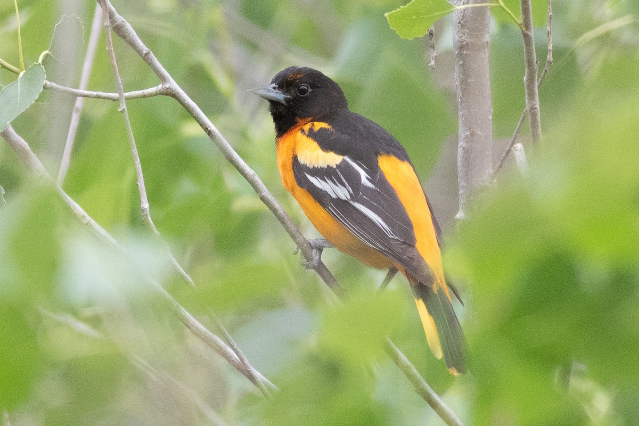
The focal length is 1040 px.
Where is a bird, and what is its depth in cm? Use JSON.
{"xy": [363, 197], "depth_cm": 50.0}
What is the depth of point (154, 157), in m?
0.464
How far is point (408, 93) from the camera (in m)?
0.462
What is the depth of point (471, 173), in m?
0.443
